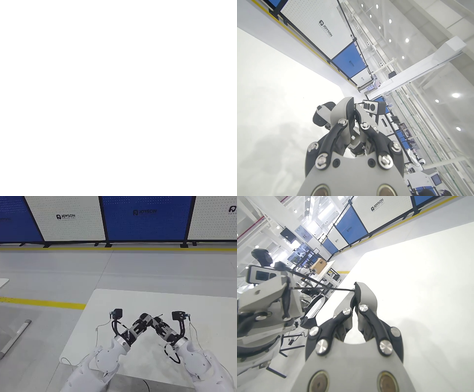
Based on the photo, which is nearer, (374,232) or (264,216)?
(374,232)

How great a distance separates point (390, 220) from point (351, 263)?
1.410 metres

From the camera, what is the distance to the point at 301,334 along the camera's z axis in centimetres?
213.5

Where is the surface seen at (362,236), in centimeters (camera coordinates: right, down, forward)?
(20.2, -183.2, 293.8)

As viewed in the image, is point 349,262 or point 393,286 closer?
point 393,286

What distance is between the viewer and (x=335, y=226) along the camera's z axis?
10.773 ft

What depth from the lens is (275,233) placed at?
12.941 ft

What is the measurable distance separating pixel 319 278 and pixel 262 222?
4.695m

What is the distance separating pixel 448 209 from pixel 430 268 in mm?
1836

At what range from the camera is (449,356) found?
137 millimetres

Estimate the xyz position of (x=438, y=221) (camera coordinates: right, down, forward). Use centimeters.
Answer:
(118.8, -99.3, 122.8)

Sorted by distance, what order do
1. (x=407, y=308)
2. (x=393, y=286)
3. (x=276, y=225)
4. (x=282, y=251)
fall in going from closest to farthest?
1. (x=407, y=308)
2. (x=393, y=286)
3. (x=276, y=225)
4. (x=282, y=251)

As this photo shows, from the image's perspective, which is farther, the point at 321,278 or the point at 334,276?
the point at 334,276

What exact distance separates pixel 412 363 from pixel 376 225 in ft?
9.611

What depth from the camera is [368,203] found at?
6.600ft

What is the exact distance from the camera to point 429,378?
137 mm

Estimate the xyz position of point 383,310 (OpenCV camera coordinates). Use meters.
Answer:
(0.083, 0.066, 0.265)

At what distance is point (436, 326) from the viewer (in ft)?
0.551

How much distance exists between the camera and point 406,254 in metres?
0.341

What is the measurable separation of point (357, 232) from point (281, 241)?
400.0cm

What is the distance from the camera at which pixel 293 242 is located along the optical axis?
430.9cm

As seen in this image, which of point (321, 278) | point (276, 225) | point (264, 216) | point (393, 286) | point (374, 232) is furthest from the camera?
point (276, 225)

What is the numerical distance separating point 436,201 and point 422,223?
49.9 cm
